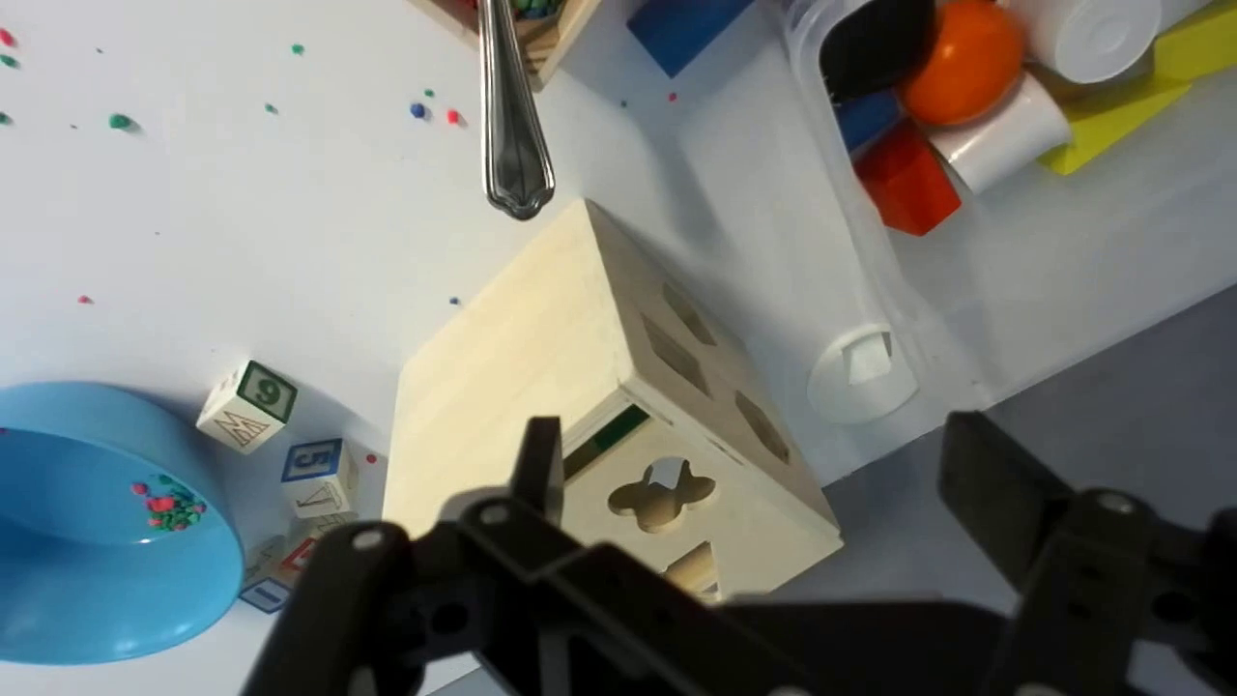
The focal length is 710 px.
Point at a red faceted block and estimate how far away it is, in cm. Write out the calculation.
Location: (908, 183)
Edge pixels: (880, 136), (932, 228)
Apparent size = √((932 − 880)² + (228 − 136)²) = 106 px
Real size ≈ 5.0 cm
Depth = focal length × real size ÷ apparent size = 710 × 5.0 ÷ 106 = 33.5 cm
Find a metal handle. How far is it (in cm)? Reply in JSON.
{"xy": [517, 144], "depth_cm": 24.3}
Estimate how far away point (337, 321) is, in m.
0.36
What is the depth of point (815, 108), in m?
0.22
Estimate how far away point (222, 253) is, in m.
0.33
